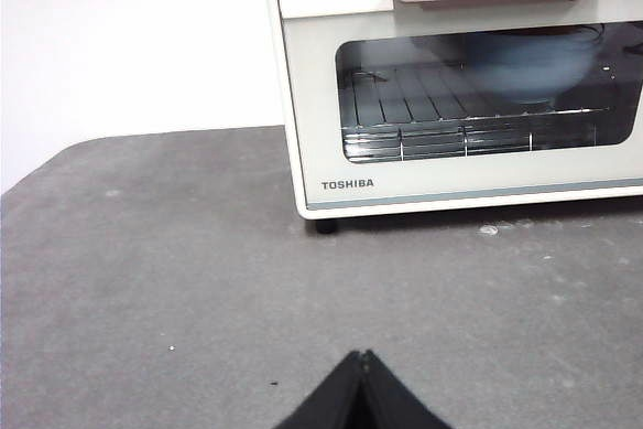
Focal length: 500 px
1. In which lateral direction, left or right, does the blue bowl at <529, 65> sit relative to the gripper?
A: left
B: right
B
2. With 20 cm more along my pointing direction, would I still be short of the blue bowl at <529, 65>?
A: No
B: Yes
B
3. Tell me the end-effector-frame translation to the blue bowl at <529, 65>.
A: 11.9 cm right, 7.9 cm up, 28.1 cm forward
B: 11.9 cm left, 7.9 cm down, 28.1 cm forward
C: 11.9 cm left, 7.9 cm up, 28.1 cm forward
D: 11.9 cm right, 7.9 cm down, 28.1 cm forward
A
